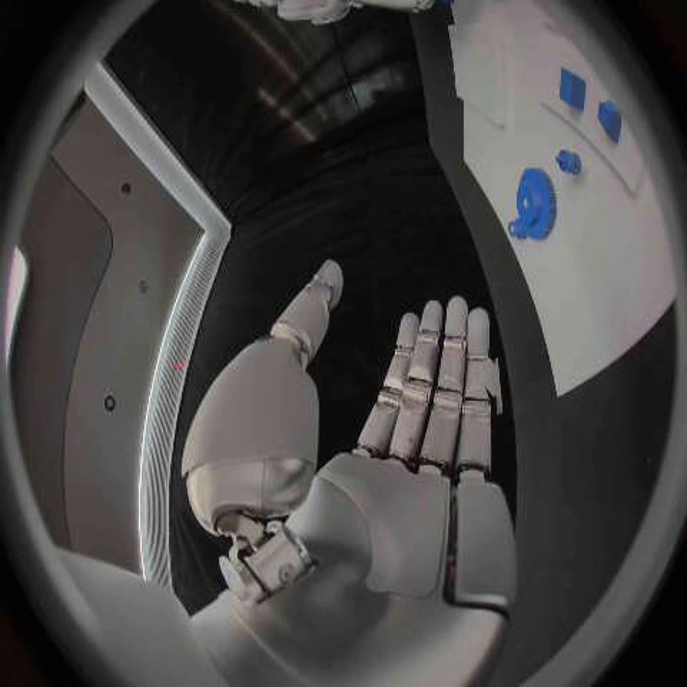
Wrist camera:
<question>What's the distance from my viewpoint to the spot at pixel 415,191?</question>
<answer>~0.816m</answer>
<question>In this image, which is closer: the spot at pixel 335,205 or the spot at pixel 201,182?</question>
<answer>the spot at pixel 335,205</answer>
<question>I want to know how far the spot at pixel 228,198 is from the camera.</question>
<answer>~1.338m</answer>
<question>The spot at pixel 377,152 is how far from the camera?</question>
<answer>~1.024m</answer>
